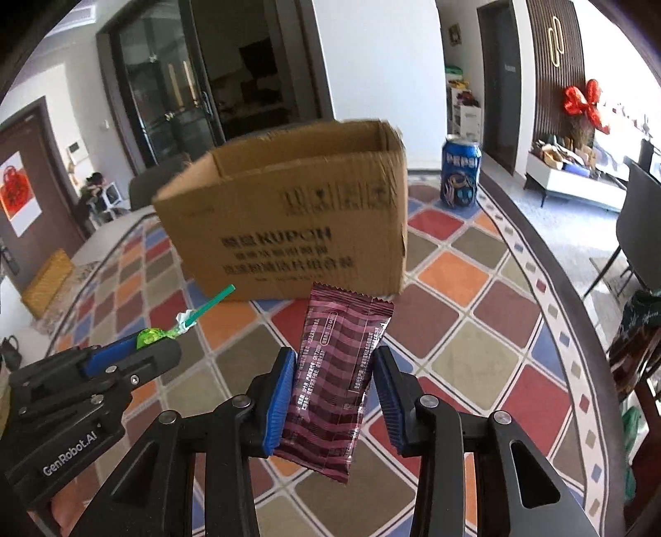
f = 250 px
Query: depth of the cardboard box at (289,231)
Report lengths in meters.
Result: Approximately 0.206 m.
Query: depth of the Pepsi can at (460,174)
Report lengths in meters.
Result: Approximately 0.316 m.
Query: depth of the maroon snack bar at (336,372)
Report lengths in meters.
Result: Approximately 0.108 m.
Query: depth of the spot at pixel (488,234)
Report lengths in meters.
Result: Approximately 0.306 m.
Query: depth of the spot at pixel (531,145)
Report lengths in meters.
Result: Approximately 1.503 m.
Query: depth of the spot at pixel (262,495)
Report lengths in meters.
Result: Approximately 0.140 m.
